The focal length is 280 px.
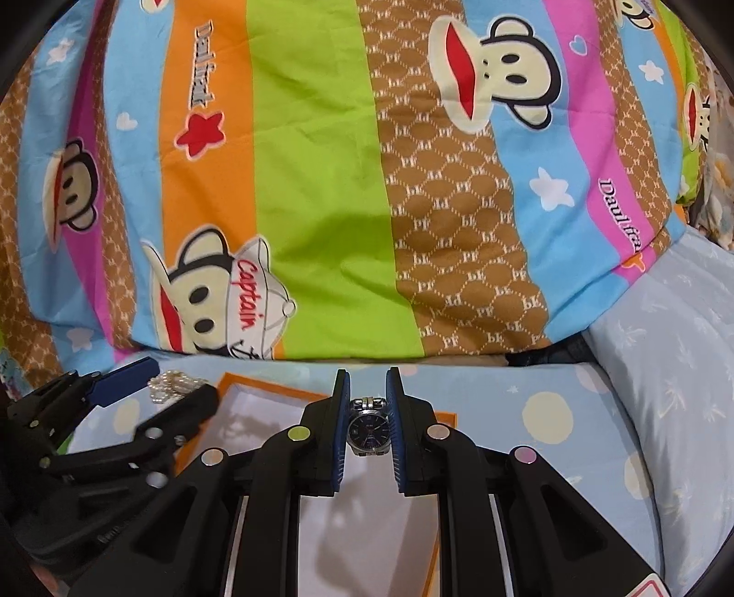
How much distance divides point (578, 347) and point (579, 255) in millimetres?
103

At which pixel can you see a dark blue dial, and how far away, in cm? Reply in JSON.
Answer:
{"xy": [368, 430], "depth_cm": 11.1}

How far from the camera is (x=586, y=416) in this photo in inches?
7.46

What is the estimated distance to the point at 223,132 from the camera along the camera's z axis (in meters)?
0.27

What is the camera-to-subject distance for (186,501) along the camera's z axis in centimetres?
4.7

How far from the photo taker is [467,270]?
0.903 ft

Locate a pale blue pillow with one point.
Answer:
[664,331]

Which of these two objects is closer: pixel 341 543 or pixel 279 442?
pixel 279 442

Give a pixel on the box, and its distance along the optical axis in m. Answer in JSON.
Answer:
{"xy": [257, 394], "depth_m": 0.251}

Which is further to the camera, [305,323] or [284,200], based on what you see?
[305,323]

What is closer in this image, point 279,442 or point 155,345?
point 279,442

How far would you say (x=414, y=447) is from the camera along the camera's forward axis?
0.07 meters

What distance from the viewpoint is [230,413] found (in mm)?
239

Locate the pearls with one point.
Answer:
(176, 383)

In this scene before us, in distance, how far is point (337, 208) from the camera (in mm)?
280

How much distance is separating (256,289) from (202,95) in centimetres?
27.8

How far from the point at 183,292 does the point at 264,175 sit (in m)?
0.17

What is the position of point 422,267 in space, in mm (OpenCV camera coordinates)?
(57, -44, 297)

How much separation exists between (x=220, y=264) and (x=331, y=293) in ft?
0.47

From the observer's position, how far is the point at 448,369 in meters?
0.26

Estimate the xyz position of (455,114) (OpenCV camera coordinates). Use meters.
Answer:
(0.104, -0.232, 0.270)
